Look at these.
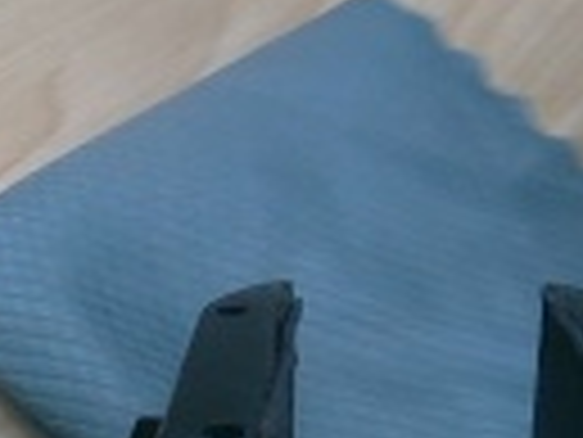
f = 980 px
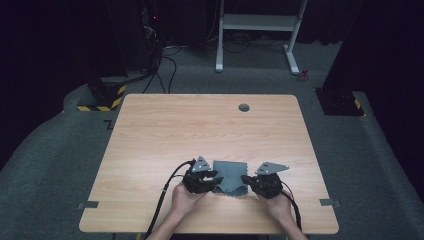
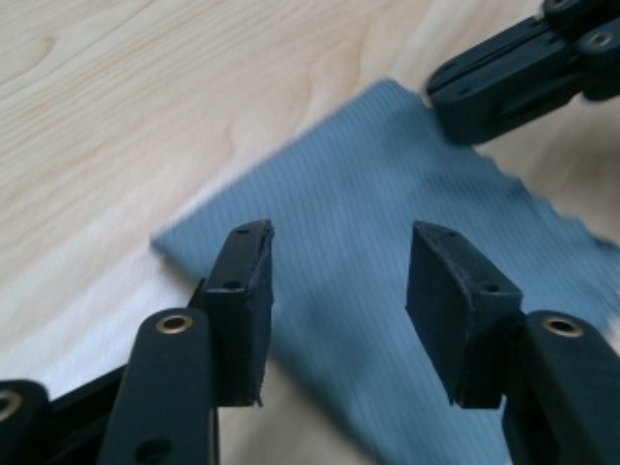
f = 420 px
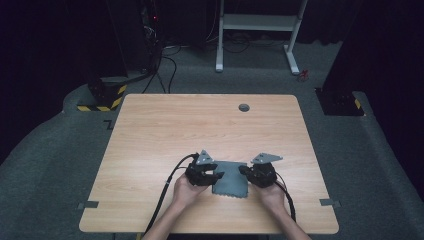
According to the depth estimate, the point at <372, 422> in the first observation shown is 16 cm from the camera.
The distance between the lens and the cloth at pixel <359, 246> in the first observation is 19 cm.
